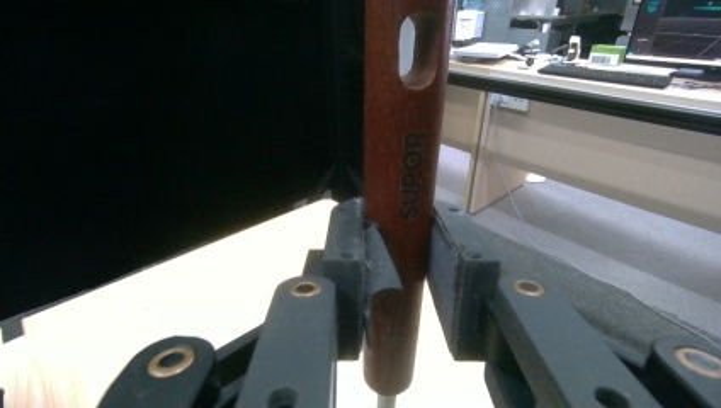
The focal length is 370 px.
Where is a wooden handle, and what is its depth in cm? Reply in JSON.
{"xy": [403, 97], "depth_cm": 8.0}
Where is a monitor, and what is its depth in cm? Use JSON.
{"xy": [674, 41], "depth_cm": 150.6}
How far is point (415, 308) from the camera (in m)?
0.108
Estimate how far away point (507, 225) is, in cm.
188.0
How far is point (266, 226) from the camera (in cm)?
70.9
